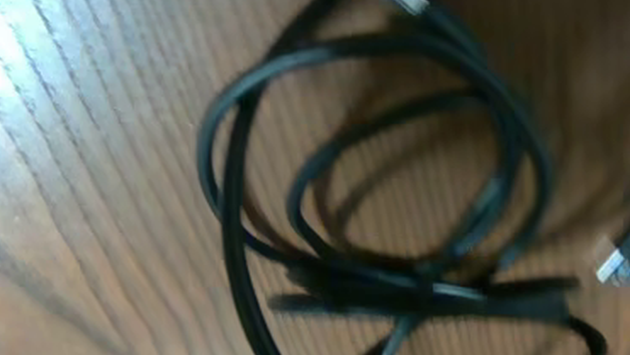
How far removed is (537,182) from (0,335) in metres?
0.193

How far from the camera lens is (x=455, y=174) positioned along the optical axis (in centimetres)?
16.7

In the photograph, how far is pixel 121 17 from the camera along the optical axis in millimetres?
138

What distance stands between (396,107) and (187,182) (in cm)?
6.5

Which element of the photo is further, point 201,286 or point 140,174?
point 201,286

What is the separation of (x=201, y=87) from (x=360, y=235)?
69mm

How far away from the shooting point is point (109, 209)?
169 mm

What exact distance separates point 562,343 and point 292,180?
0.127 meters

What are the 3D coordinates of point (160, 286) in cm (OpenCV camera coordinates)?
(-5.3, 3.7, 18.6)

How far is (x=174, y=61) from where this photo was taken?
0.476 ft

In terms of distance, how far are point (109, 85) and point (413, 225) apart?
0.326 ft

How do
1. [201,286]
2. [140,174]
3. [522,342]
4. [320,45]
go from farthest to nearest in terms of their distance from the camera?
1. [522,342]
2. [201,286]
3. [140,174]
4. [320,45]

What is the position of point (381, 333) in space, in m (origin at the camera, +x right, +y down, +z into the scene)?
(0.025, 0.058, 0.203)

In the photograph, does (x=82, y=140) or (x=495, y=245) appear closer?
(x=82, y=140)

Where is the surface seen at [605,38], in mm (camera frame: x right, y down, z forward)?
(75, -36, 147)

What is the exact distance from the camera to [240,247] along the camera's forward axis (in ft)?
0.536

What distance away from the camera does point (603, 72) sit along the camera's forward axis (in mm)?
152

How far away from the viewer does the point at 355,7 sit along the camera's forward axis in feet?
0.459

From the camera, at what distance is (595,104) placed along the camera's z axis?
0.157 metres

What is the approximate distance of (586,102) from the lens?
6.16 inches

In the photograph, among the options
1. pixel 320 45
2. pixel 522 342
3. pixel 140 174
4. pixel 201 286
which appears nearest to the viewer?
pixel 320 45

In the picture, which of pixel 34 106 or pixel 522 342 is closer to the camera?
pixel 34 106
